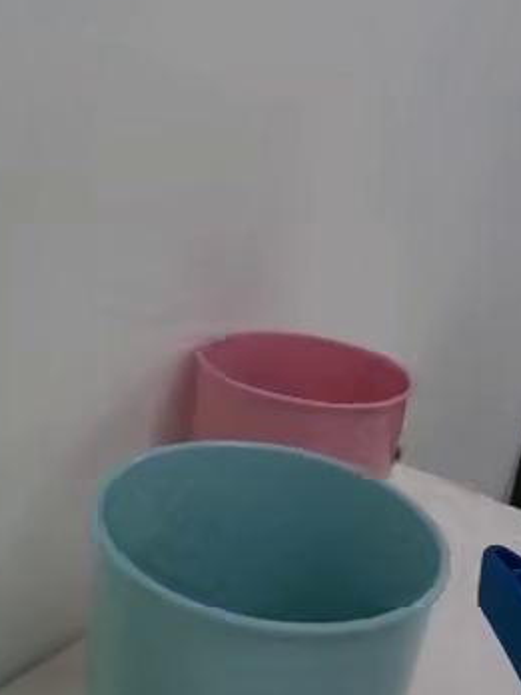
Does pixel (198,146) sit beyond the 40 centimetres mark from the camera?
Yes.
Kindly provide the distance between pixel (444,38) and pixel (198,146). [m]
Approximately 0.378 metres.
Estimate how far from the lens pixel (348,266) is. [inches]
Its depth is about 30.6 inches.
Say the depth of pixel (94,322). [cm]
It's 51.9 centimetres away.
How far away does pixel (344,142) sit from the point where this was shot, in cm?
It's 71.3 centimetres away.
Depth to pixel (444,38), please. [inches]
The camera is 31.8 inches from pixel (444,38).
